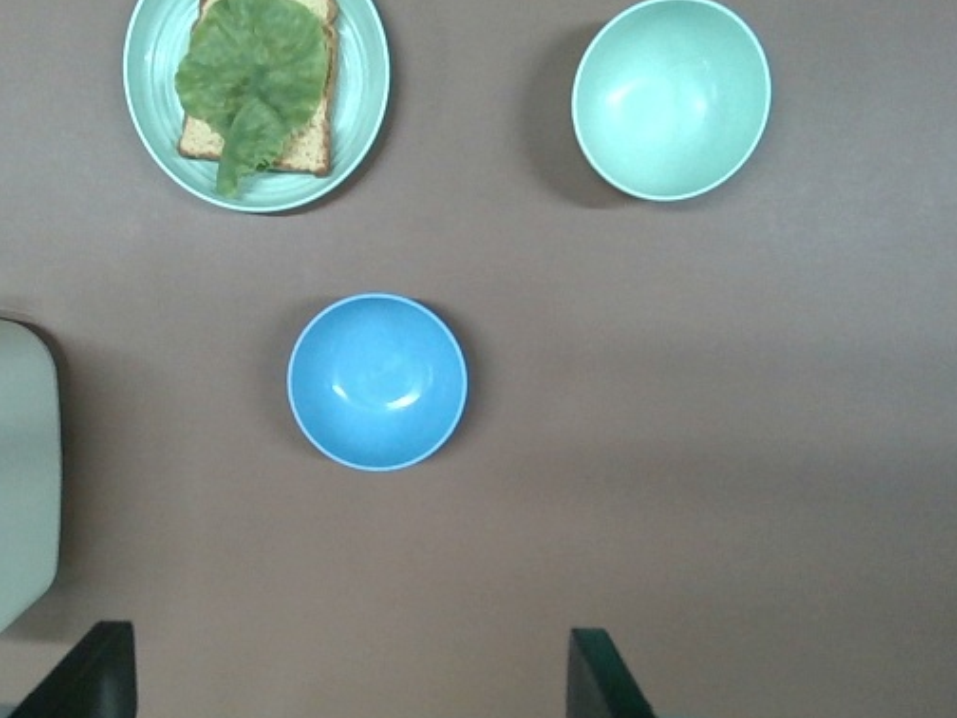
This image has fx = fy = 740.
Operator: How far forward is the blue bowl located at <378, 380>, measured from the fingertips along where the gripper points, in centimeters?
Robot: About 43.6 cm.
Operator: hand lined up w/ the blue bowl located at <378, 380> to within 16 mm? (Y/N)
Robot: N.
